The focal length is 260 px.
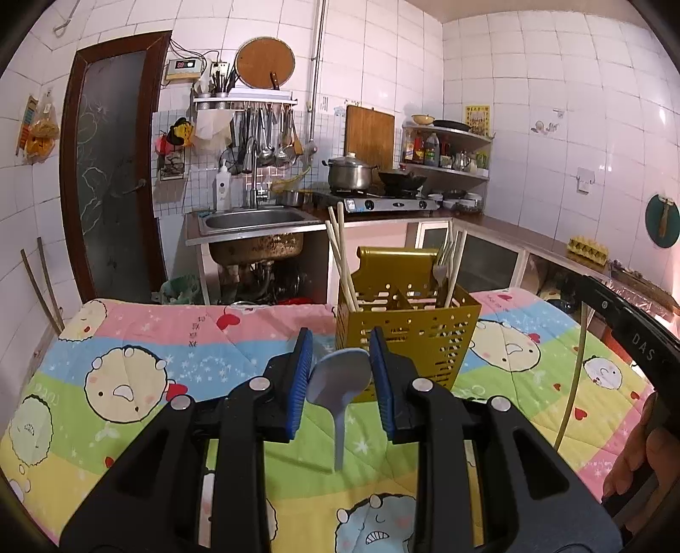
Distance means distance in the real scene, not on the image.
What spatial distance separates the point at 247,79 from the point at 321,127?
1.901ft

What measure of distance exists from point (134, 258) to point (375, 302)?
1.51 m

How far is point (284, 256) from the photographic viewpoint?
117.7 centimetres

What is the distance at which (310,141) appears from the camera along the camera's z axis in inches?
57.68

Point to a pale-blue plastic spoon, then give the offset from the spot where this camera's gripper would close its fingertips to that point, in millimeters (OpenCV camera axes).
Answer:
(337, 381), offset (-1, 15, -18)

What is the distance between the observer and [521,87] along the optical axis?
130.6cm

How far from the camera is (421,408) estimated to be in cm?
6.8

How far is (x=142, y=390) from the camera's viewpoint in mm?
238

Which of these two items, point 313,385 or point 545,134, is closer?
point 313,385

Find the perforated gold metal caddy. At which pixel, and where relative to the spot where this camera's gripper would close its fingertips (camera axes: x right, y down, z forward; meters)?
(403,336), offset (0.065, 0.032, 0.127)

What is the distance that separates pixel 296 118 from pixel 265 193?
505 millimetres

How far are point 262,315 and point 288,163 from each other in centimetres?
125.6

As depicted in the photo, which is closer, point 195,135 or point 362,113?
point 195,135

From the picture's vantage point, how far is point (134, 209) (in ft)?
3.60

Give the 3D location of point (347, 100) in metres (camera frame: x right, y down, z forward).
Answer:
(0.051, -1.163, 1.529)

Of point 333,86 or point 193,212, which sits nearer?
point 193,212

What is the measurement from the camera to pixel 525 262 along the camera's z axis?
1219mm

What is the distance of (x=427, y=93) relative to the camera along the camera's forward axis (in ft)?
6.09

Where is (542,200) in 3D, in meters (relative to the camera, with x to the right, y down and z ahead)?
(1.505, -0.521, 1.467)
